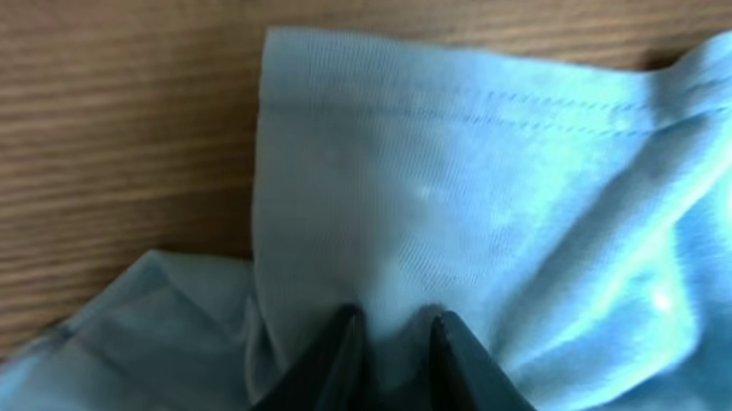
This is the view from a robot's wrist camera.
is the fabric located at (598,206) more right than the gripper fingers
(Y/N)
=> Y
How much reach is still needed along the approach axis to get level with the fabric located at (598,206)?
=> 16 millimetres
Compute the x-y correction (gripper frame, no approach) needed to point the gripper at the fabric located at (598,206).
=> right 44 millimetres, up 20 millimetres
